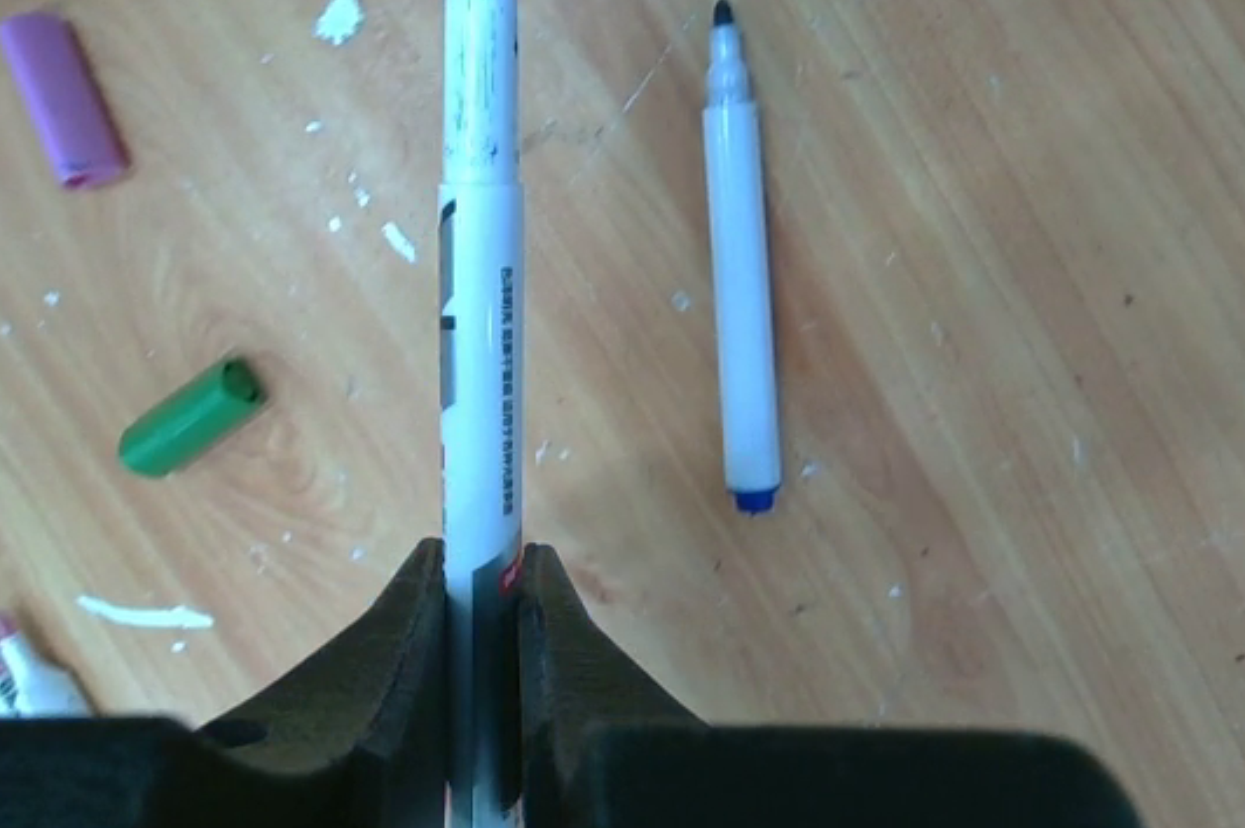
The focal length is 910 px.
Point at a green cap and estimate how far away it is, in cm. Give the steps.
Pixel: (221, 398)
Edges: (127, 465), (253, 376)
Span in pixels = √((253 − 127)² + (465 − 376)²) = 154 px
True span ≈ 3.2 cm
Depth = focal length × true span / span in pixels = 910 × 3.2 / 154 = 18.9 cm
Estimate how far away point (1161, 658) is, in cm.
16.8
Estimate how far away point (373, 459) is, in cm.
18.7
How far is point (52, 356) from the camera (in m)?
0.195
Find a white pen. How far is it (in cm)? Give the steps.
Pixel: (731, 118)
Edges: (724, 0), (756, 514)
Span in pixels = √((756 − 724)² + (514 − 0)²) = 515 px
True span ≈ 8.8 cm
Depth = focal length × true span / span in pixels = 910 × 8.8 / 515 = 15.5 cm
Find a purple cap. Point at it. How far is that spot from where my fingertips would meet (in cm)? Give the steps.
Where the fingertips would meet: at (489, 570), depth ≈ 14.9 cm
Purple cap: at (38, 40), depth ≈ 16.8 cm
Forward = object depth − fingertip depth = 16.8 − 14.9 = 1.9 cm
Right of the fingertips ≈ -8.5 cm
Down from the fingertips ≈ -9.6 cm
Distance = √(forward² + right² + down²) = √(1.9² + (-8.5)² + (-9.6)²) = 13.0 cm
